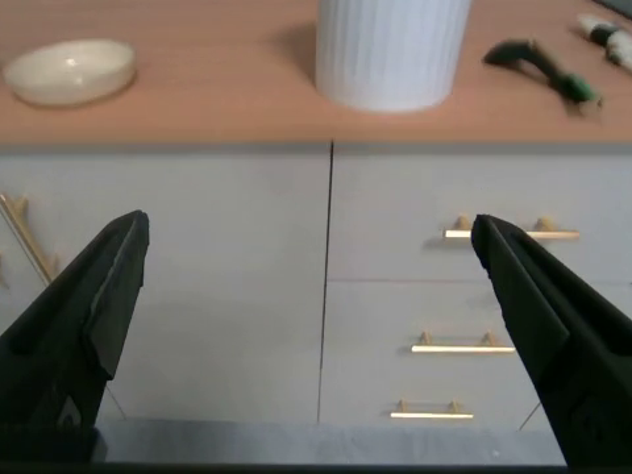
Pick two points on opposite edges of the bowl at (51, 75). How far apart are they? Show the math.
Physical size ≈ 10.9 cm
Endpoints: (7, 82), (134, 64)
Apparent size = √((134 − 7)² + (82 − 64)²) = 128 px
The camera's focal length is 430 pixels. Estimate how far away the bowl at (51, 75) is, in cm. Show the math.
Distance = focal length × physical size / apparent size = 430 × 10.9 / 128 = 36.6 cm
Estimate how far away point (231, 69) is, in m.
0.42
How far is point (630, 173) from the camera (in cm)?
37.6
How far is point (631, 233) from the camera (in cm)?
42.4
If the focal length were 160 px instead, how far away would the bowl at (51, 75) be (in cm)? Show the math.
Distance = focal length × physical size / apparent size = 160 × 10.9 / 128 = 13.6 cm
